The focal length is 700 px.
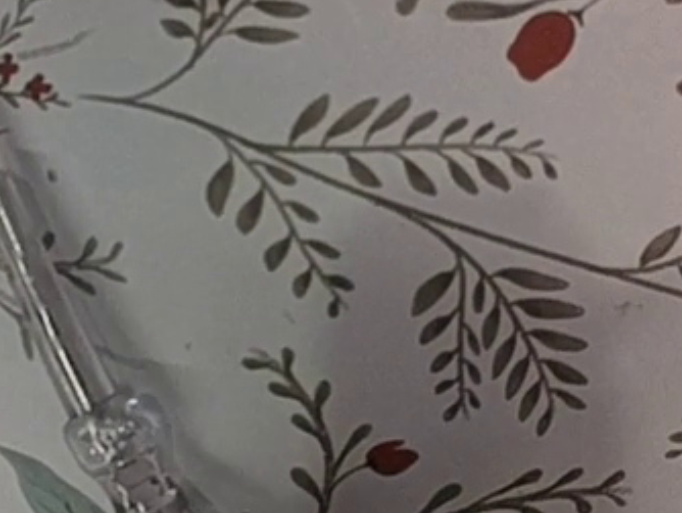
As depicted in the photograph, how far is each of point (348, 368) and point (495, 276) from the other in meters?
0.023

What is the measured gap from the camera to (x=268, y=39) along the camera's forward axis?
0.297ft

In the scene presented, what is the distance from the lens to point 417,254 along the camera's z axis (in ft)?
0.302

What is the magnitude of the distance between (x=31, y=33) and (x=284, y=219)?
4.7cm

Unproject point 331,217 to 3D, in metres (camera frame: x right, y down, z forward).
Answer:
(-0.001, -0.005, 0.092)

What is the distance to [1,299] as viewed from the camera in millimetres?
96

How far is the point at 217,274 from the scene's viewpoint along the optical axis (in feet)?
0.307

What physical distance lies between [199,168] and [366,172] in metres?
0.023

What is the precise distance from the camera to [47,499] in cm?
9.8

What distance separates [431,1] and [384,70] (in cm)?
1.2

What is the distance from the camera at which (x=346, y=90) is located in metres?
0.091

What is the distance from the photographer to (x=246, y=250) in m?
0.093

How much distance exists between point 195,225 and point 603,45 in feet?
0.201

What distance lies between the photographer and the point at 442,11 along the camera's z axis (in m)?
0.089

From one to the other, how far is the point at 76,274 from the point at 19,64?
0.033m

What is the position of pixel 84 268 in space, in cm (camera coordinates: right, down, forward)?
(-3.6, 0.2, 9.4)

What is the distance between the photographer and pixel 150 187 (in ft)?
0.305

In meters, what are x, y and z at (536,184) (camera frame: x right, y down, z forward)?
(0.026, -0.009, 0.090)
